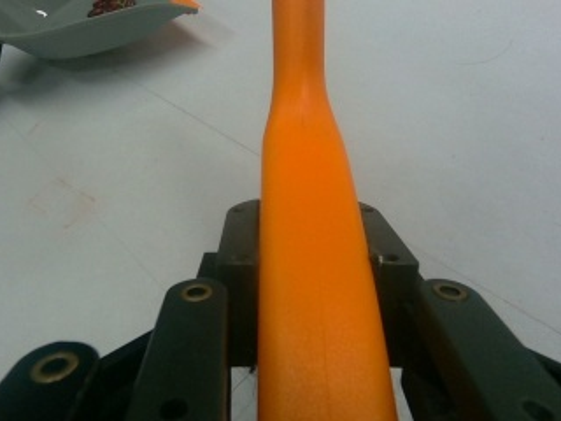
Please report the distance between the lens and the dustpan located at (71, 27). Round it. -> 27cm or so.
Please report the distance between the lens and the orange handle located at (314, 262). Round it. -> 8cm or so.
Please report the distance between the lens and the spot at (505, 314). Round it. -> 15cm or so.
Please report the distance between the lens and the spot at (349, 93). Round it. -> 25cm or so.
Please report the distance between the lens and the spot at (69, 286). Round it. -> 19cm or so.
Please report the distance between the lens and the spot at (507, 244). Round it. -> 17cm or so.
